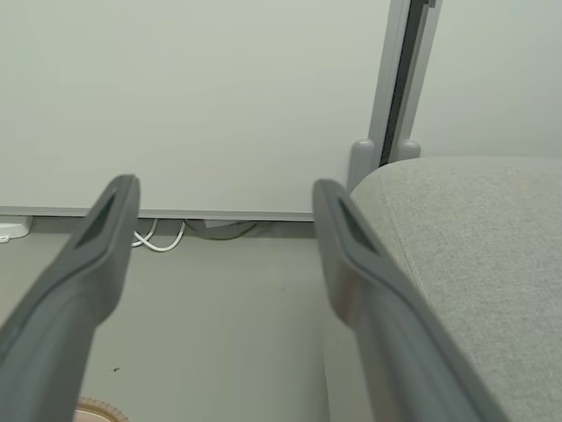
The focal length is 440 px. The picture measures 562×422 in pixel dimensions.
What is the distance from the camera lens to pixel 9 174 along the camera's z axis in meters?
0.78

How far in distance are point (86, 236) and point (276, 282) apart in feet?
2.46

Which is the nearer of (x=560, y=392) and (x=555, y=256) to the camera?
(x=560, y=392)

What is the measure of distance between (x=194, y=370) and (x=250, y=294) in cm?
17.4

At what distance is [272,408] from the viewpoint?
2.045 feet

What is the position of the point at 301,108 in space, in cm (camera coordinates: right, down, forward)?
(3.3, -17.4, 74.1)

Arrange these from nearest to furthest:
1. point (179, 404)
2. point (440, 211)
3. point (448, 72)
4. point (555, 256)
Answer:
point (555, 256) < point (440, 211) < point (179, 404) < point (448, 72)

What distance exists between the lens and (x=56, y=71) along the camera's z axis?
670 millimetres

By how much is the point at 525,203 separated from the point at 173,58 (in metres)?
0.52

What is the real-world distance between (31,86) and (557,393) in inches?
30.36

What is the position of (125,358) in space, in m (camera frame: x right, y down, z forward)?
(-0.236, 0.223, 0.662)

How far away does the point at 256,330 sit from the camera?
727 mm

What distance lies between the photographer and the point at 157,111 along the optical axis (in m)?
0.72

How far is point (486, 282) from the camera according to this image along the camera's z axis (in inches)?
13.42

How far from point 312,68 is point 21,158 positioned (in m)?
0.55

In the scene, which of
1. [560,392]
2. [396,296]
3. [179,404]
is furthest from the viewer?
[179,404]

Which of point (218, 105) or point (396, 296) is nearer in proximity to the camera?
point (396, 296)

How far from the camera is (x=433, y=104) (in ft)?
2.47

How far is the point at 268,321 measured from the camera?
2.441 ft

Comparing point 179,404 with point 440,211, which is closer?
point 440,211

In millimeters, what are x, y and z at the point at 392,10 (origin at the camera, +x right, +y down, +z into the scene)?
(168, -303, 658)

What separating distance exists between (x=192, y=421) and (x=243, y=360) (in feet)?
0.38

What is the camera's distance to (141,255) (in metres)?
0.85
